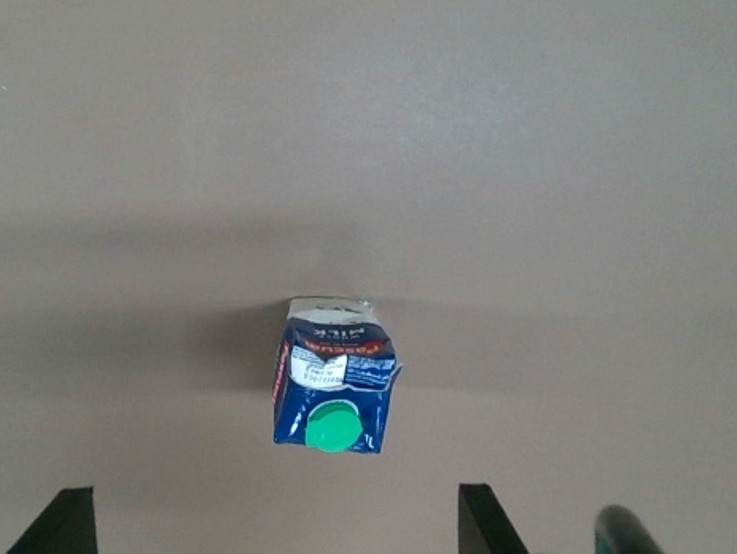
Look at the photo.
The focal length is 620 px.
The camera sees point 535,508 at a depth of 617 mm.
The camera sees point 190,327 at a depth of 560 mm.
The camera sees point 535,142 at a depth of 548 mm.
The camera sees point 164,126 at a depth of 524 mm.
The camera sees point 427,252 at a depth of 561 mm.
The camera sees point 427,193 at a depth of 550 mm.
